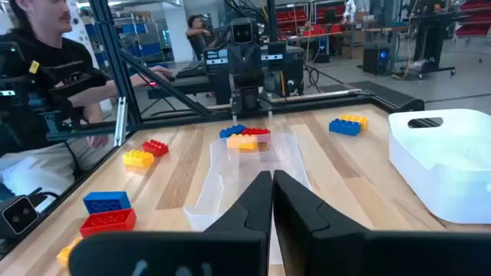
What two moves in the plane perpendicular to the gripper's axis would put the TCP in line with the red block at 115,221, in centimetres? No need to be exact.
20 cm left, 17 cm down
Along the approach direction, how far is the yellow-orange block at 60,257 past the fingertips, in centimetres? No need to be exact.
Roughly 13 cm
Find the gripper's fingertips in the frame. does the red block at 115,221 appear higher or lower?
Lower
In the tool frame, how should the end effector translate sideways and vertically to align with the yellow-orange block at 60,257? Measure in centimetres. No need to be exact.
24 cm left, 18 cm down
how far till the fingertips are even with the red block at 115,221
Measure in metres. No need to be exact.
Roughly 0.19 m
